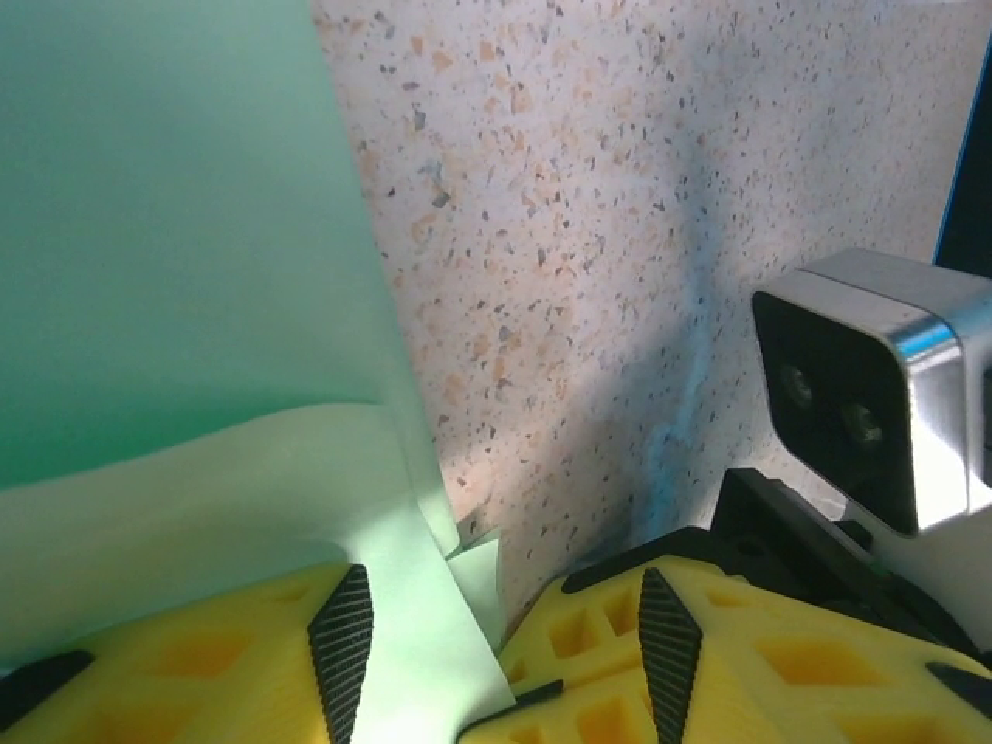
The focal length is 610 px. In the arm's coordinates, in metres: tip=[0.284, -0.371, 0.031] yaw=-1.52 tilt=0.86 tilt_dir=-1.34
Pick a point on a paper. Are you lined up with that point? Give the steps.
Paper: at (295, 489)
Going straight down, the gripper lands at: (422, 543)
Offset right in the picture: about -0.021 m
Offset up in the picture: about 0.019 m
Picture right, in the arm's axes = (cos(yaw), sin(yaw)) = (cos(-1.52), sin(-1.52)) = (0.051, -0.999)
Picture up, in the arm's axes = (-sin(yaw), cos(yaw)) = (0.999, 0.051)
Move = offset right * picture right + offset up * picture up = -0.021 * (0.051, -0.999) + 0.019 * (0.999, 0.051) = (0.018, 0.022) m
New position = tip + move = (0.284, -0.371) + (0.018, 0.022) = (0.302, -0.349) m
Length of the move = sqrt(0.018^2 + 0.022^2) = 0.028 m
Lined up (within 0.02 m)? 0.028 >= 0.02, so no
